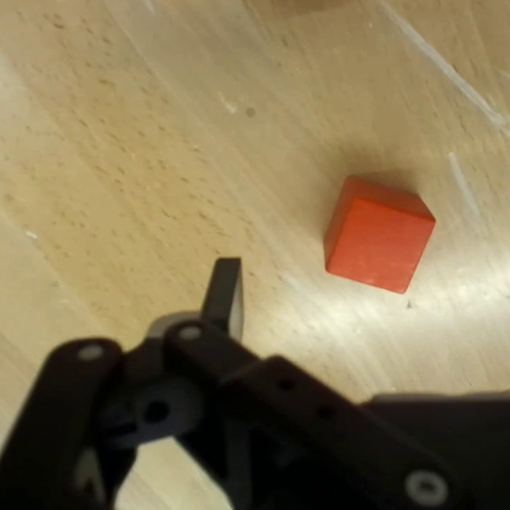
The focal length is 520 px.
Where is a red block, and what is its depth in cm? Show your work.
Pixel: (383, 222)
Opposite edges: (362, 282), (393, 189)
Apparent size = sqrt((393 - 362)^2 + (282 - 189)^2) = 98 px
Real size: about 3.8 cm
Depth = focal length * real size / apparent size = 520 * 3.8 / 98 = 20.2 cm
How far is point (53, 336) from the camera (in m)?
0.24
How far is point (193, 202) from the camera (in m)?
0.22
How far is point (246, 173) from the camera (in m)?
0.21
